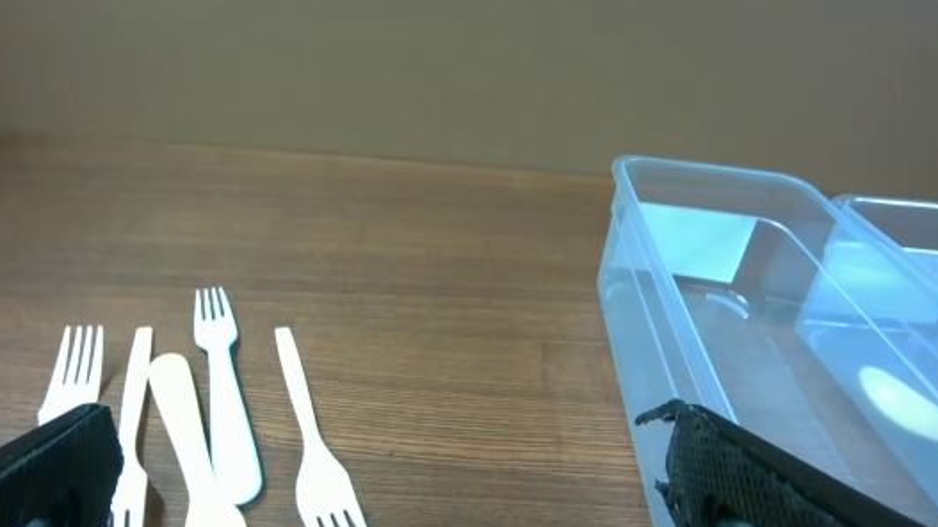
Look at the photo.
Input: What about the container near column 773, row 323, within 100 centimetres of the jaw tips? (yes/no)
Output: Yes.
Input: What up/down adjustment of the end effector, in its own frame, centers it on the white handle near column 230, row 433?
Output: Down: 15.0 centimetres.
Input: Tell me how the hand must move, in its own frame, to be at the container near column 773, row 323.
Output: Right: 26.9 centimetres; down: 16.9 centimetres; forward: 26.8 centimetres.
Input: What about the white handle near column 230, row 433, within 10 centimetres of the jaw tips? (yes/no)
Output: No.
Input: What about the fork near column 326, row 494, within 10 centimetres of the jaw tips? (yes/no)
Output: No.
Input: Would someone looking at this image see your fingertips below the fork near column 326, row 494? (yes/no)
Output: No.
